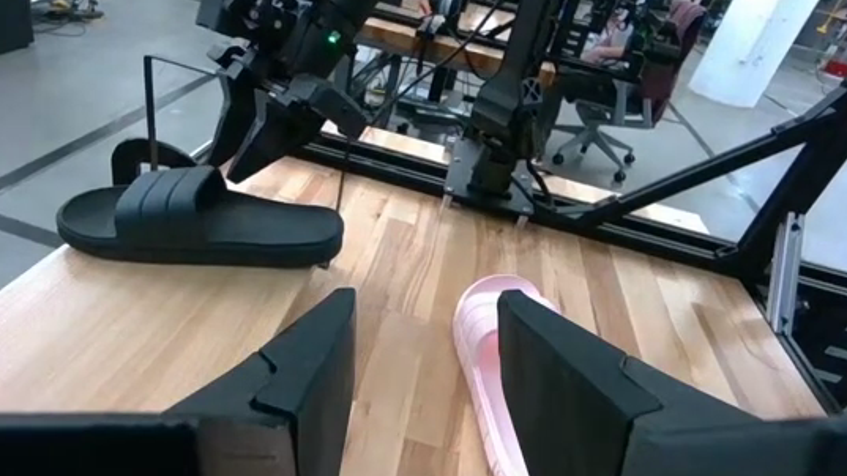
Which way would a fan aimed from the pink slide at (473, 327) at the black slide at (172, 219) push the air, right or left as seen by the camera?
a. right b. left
b
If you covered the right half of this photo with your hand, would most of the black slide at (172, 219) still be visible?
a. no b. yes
b
